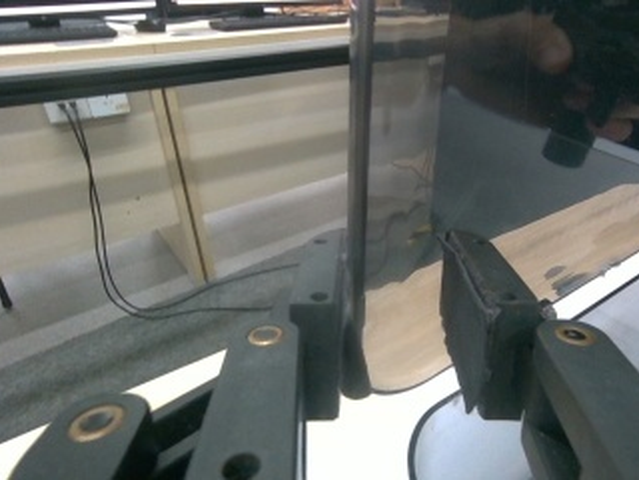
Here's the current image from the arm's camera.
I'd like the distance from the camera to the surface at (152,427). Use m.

Looks like 0.062 meters.

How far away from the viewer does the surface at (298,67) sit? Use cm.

That's 91.7 centimeters.

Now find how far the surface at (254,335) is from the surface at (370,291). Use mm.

About 33 millimeters apart.

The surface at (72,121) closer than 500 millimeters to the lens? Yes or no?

No.

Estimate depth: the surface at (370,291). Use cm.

It's about 9.6 centimeters away.

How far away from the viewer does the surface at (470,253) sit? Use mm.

Approximately 93 millimeters.

